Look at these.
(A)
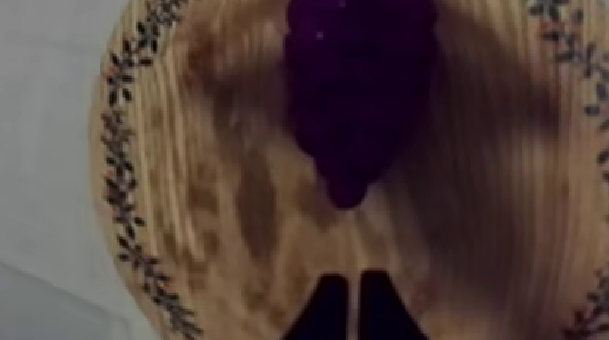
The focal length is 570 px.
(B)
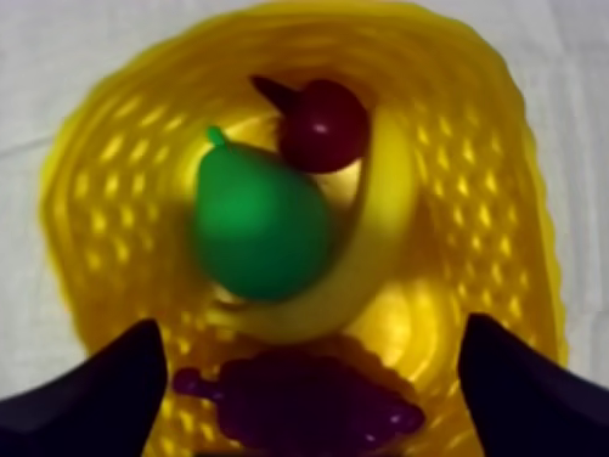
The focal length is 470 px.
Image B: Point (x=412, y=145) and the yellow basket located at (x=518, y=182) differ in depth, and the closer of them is the yellow basket located at (x=518, y=182).
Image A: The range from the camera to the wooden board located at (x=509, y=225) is 263 millimetres.
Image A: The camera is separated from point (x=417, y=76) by 228 millimetres.
